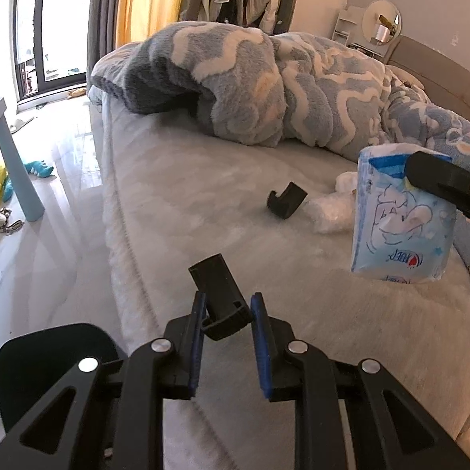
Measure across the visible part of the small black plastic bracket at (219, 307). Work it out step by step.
Actual size ~ 4.0 cm
Edges: (197, 262), (233, 334)
Apparent size = sqrt((233 - 197)**2 + (334 - 262)**2) = 80 px
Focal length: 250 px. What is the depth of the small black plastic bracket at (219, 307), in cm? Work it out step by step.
Depth = focal length * actual size / apparent size = 250 * 4.0 / 80 = 12.5 cm
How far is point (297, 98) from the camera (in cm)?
27.6
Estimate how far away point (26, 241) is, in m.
0.625
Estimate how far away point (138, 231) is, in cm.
19.5
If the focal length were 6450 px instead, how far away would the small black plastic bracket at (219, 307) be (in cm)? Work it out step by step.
Depth = focal length * actual size / apparent size = 6450 * 4.0 / 80 = 322.5 cm
